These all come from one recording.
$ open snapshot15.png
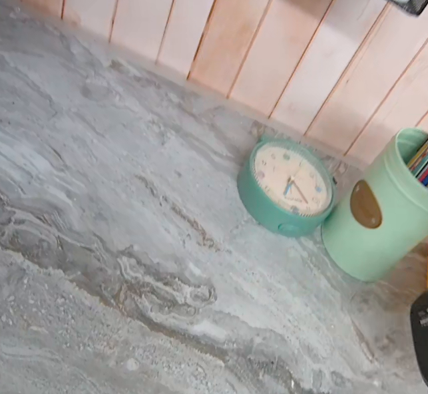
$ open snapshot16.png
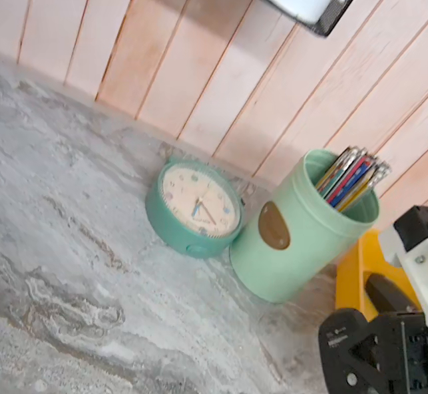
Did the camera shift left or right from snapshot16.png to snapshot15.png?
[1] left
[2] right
[1] left
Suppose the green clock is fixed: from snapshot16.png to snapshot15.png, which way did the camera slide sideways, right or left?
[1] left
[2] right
[1] left
